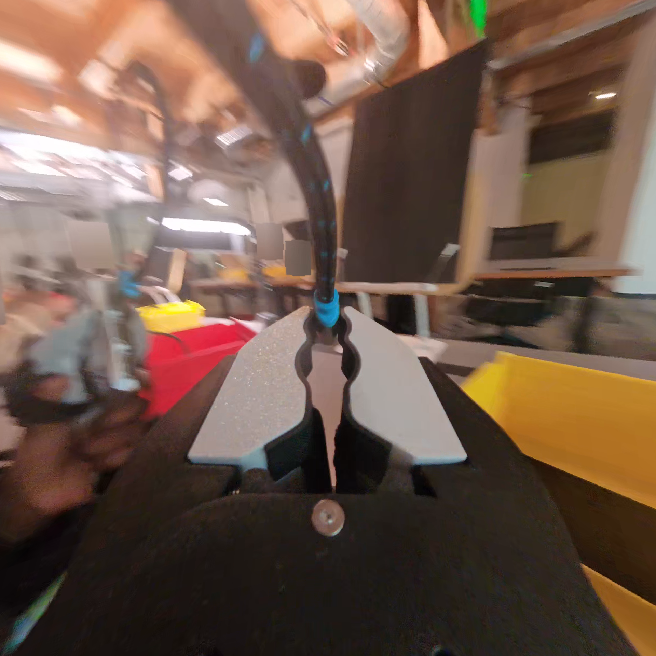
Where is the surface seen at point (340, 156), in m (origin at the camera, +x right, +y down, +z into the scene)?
(0.223, -3.069, 4.929)

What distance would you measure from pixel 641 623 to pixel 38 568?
0.437m

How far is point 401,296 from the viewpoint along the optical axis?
7.598 feet

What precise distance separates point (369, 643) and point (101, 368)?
25.4 cm

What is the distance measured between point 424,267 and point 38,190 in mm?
7070

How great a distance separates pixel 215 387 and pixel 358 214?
63.6cm

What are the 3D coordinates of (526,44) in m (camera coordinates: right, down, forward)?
(2.611, -3.726, 3.623)

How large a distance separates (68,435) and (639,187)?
4.999 metres

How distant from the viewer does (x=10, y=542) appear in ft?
0.688

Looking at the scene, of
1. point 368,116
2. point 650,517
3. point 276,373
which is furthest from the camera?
point 368,116

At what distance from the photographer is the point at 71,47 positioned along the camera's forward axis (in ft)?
10.205

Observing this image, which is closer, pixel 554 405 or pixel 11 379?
pixel 11 379

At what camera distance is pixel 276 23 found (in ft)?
9.705

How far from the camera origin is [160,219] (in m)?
0.811

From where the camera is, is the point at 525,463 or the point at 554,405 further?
the point at 554,405

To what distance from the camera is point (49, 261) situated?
455.5cm

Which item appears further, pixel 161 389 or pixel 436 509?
pixel 161 389

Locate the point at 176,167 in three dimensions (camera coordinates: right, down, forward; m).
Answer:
(-2.601, -2.759, 4.734)

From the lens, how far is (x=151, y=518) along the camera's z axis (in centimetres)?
5.3

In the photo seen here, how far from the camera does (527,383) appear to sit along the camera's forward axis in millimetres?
328

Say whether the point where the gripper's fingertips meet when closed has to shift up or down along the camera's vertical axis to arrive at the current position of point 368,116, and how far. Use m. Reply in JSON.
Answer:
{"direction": "up", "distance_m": 0.479}

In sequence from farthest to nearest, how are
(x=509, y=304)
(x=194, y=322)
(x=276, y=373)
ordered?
(x=509, y=304) > (x=194, y=322) > (x=276, y=373)

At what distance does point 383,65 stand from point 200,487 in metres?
3.797

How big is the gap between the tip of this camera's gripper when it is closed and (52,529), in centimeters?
30.1

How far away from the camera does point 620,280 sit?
344.1 centimetres

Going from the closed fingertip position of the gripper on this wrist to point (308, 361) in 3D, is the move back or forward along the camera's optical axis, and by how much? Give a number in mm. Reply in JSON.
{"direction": "back", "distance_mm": 43}

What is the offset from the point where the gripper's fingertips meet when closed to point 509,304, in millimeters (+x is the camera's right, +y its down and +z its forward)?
(1120, -136, 1556)
